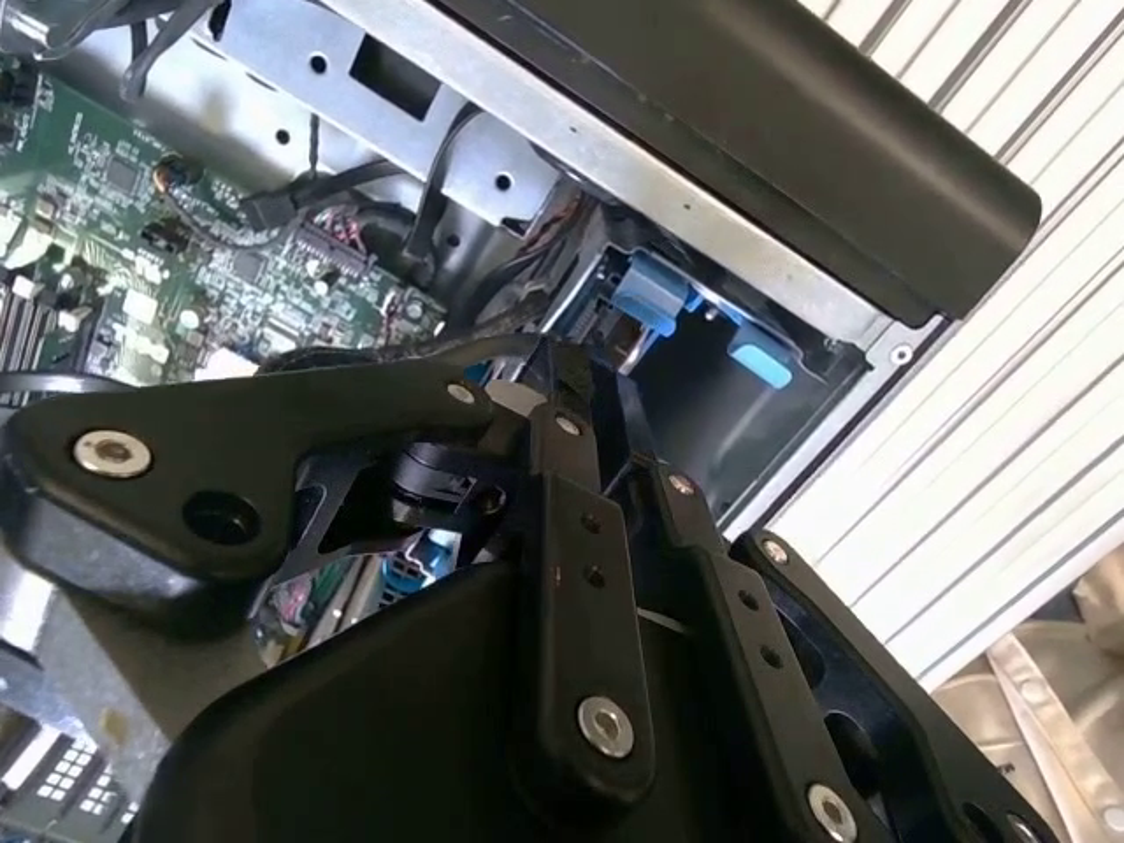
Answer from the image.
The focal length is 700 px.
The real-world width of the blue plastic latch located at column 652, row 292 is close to 15mm.
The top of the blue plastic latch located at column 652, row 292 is 158mm above the work surface.
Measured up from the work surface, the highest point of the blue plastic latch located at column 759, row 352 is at 159mm.
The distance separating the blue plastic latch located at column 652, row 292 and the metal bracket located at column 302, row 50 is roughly 124mm.
